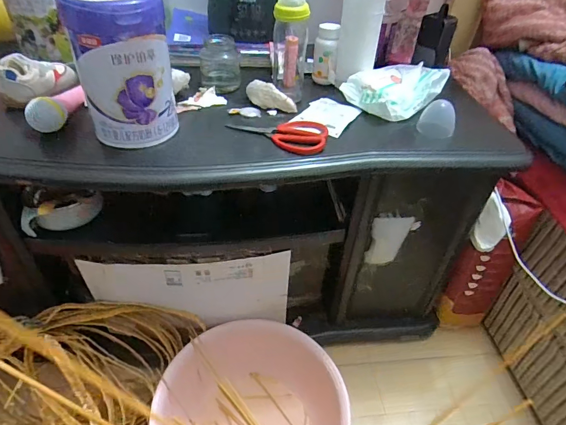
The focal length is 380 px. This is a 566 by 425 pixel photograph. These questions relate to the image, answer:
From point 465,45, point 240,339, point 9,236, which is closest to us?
point 9,236

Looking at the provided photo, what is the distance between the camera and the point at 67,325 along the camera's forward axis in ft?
2.438

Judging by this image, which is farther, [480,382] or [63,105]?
[480,382]

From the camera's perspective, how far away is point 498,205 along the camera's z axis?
0.728 metres

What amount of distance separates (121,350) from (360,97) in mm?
680

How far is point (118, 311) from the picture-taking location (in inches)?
30.25

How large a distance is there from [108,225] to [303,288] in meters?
0.428

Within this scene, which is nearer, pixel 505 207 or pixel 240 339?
pixel 505 207

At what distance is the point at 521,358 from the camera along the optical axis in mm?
862

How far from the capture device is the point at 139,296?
76.3 cm

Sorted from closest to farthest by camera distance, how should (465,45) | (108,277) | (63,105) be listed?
1. (63,105)
2. (108,277)
3. (465,45)

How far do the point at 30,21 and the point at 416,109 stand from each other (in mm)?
719

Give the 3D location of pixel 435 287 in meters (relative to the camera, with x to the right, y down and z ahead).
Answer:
(0.353, 0.174, 0.880)

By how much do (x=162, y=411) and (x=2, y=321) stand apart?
34.6cm

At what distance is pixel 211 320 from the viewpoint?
2.671 feet

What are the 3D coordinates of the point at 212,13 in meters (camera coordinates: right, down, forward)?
(-0.153, -0.431, 0.825)

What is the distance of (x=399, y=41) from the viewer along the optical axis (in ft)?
2.799

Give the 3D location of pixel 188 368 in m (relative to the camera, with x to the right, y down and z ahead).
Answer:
(-0.194, 0.318, 0.776)

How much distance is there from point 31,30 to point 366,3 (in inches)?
24.20

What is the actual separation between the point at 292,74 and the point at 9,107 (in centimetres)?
48.2

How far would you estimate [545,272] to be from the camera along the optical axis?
0.786 m

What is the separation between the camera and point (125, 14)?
0.468 meters
